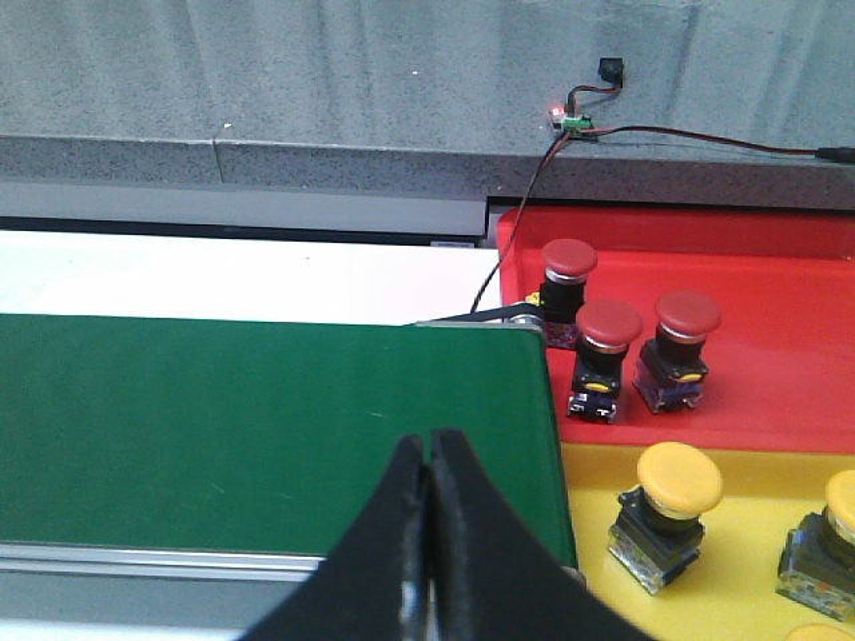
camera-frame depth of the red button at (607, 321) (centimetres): 38.5
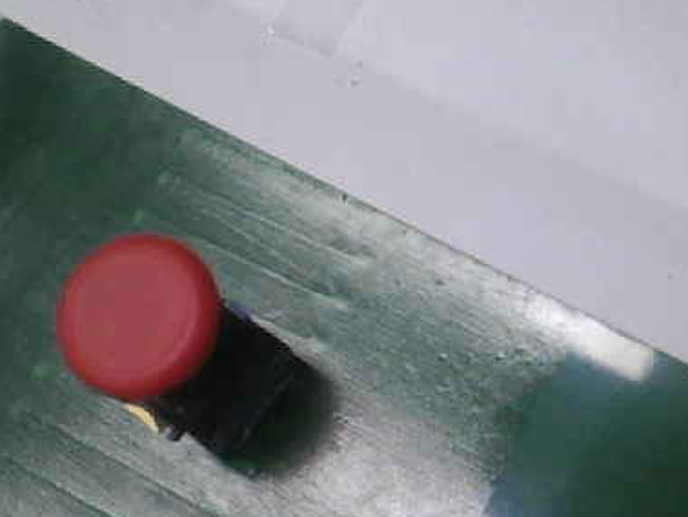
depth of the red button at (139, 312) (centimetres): 19.7
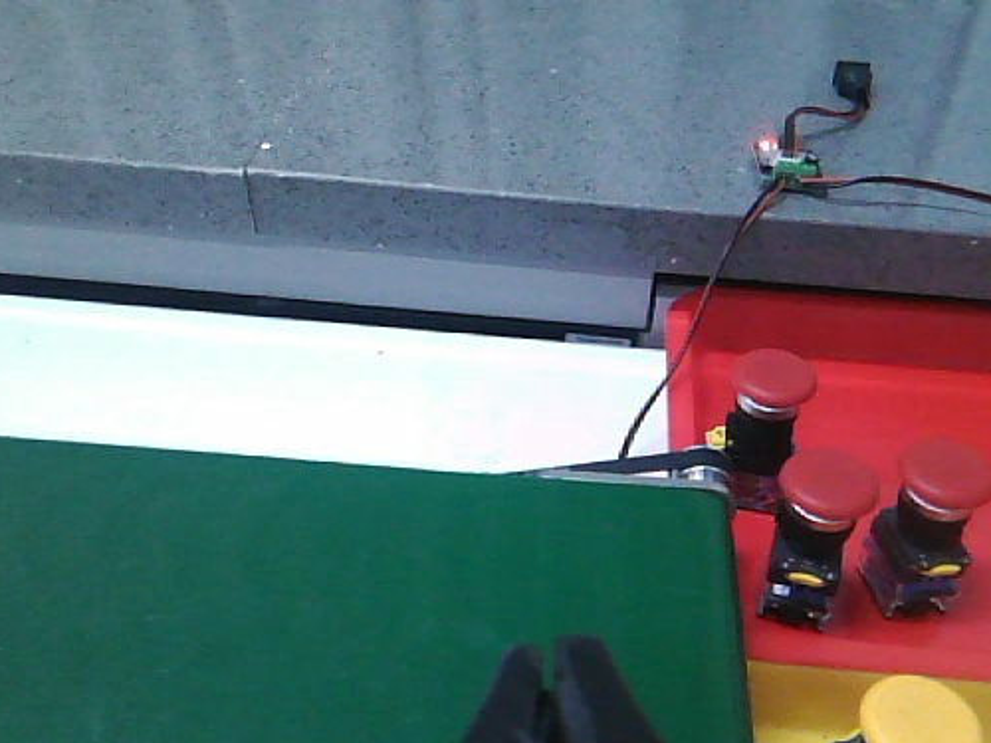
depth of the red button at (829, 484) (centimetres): 38.2
